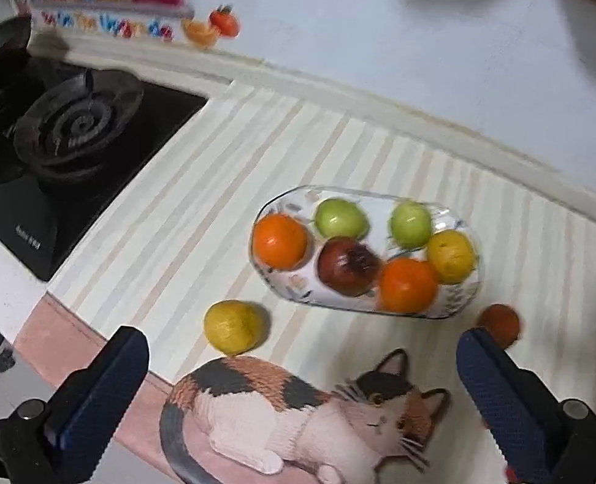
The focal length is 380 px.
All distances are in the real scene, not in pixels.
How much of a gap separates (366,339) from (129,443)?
11.17 inches

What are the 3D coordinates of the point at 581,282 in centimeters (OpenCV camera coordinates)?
(41.1, 6.6, 43.2)

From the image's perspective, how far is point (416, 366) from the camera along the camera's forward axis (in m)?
0.382

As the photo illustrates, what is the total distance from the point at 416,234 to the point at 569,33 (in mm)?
323

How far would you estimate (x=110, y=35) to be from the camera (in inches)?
26.15

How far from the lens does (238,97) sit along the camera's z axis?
602 mm

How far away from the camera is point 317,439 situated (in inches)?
13.48

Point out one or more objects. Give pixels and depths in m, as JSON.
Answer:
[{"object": "gas stove", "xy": [65, 145], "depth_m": 0.507}, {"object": "cat-print mat", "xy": [298, 415], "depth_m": 0.355}, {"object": "oval patterned plate", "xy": [459, 305], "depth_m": 0.391}, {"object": "orange-brown fruit", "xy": [500, 324], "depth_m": 0.359}, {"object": "yellow fruit", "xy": [233, 325], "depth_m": 0.351}]

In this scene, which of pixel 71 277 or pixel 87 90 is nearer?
pixel 71 277

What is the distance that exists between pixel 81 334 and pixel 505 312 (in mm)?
484

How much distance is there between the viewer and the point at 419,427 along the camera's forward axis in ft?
1.138

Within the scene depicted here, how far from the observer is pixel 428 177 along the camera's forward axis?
1.705 feet

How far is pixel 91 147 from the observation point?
1.631 feet

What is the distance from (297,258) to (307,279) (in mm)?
34

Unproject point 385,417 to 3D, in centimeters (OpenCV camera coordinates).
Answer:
(9.0, 18.3, 35.4)

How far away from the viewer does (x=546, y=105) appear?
0.408 m

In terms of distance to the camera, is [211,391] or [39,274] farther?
[39,274]

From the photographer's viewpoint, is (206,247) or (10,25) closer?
(206,247)
